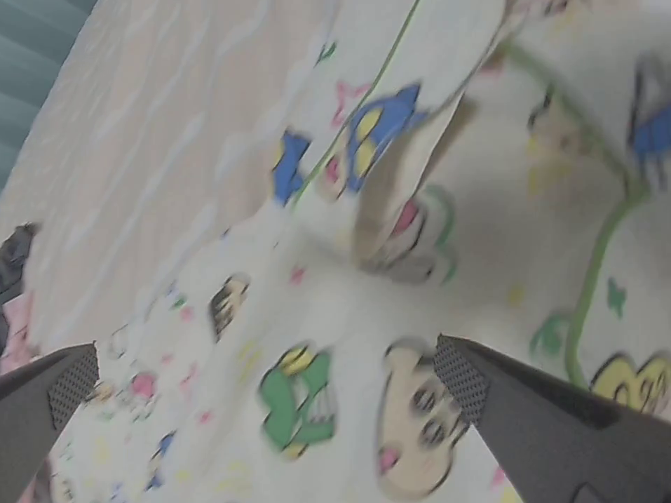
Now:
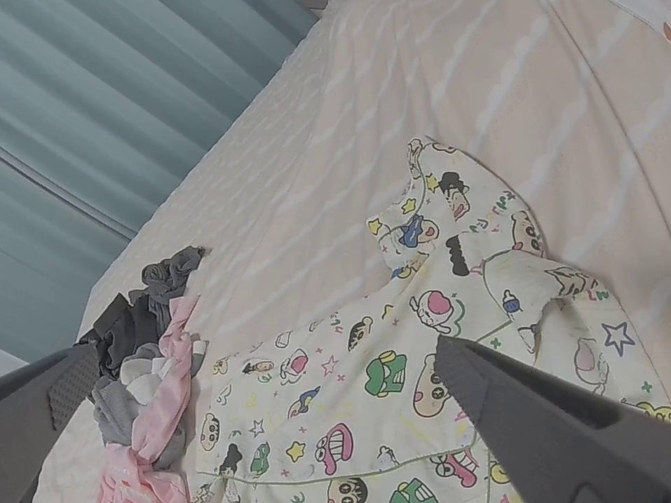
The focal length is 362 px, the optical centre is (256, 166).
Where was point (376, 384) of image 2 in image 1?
[284, 422]
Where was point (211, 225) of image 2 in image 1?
[41, 192]
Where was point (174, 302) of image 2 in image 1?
[10, 306]
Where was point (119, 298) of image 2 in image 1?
out of view
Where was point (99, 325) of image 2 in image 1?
out of view
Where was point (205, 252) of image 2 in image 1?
[35, 228]
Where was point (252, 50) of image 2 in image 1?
out of view
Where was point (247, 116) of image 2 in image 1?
[74, 50]
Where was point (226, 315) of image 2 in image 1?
[57, 311]
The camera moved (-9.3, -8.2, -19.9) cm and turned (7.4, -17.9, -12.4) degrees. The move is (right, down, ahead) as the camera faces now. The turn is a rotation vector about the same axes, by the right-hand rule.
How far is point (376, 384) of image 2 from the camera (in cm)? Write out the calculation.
Match in image 1: (284, 422)
Lens distortion: too large to triangulate
Depth by eye ≈ 31.1 cm
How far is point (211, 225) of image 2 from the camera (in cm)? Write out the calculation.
Match in image 1: (41, 192)
Lens distortion: too large to triangulate
Depth by eye ≈ 91.0 cm
